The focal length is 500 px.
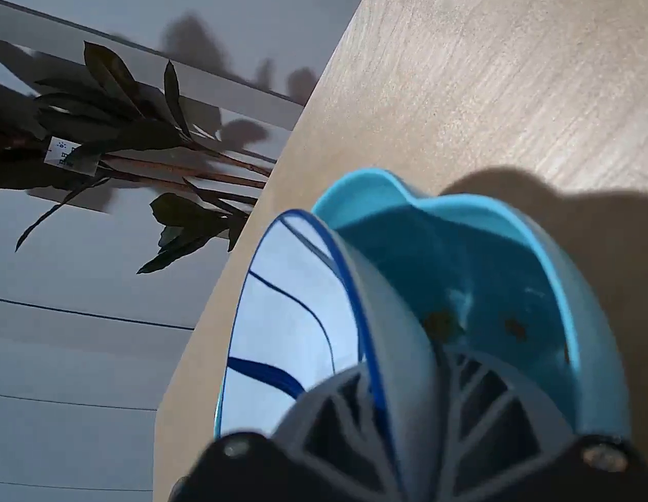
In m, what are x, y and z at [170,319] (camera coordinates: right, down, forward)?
(-0.714, 0.318, 2.423)

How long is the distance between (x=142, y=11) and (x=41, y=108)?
0.386 metres

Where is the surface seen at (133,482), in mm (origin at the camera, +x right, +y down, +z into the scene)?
(-965, 1155, 2566)

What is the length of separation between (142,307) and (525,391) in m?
2.403

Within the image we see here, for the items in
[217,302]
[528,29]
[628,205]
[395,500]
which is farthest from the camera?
[217,302]

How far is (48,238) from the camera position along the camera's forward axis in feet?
6.406

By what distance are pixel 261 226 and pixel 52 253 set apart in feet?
6.156

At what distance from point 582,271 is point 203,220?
1313mm

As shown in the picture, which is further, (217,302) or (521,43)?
(217,302)

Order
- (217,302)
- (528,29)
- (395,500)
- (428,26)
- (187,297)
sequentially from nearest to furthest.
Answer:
(395,500), (528,29), (428,26), (217,302), (187,297)

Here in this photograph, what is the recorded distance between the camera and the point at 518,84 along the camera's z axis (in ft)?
0.559

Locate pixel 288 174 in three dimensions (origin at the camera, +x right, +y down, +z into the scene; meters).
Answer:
(-0.029, -0.058, 0.390)

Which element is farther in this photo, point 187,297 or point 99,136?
point 187,297

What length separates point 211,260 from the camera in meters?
2.161

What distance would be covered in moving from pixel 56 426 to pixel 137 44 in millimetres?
1918

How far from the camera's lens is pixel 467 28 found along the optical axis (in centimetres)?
20.5

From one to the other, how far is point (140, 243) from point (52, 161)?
0.770 metres

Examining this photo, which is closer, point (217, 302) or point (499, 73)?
point (499, 73)

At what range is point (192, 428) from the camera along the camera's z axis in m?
0.525

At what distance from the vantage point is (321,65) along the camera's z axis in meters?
1.595

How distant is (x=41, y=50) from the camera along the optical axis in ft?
4.173

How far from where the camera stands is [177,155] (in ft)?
4.922

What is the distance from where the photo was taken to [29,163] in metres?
1.246
